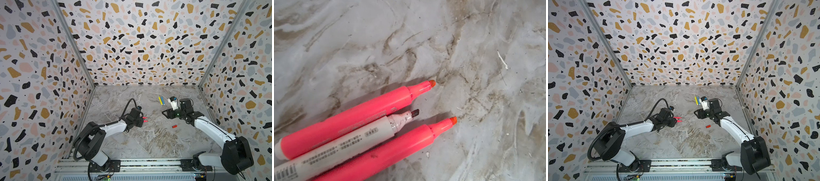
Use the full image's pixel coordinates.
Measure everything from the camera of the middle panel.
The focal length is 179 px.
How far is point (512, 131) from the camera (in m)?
0.162
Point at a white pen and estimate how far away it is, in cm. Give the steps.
Pixel: (321, 161)
Edge pixels: (319, 147), (329, 169)
Size in pixels = sqrt((329 - 319)**2 + (169 - 147)**2) = 24 px
Physical size ~ 1.5 cm
Distance = focal length * physical size / size in pixels = 179 * 1.5 / 24 = 11.2 cm
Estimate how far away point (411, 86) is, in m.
0.144
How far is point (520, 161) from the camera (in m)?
0.159
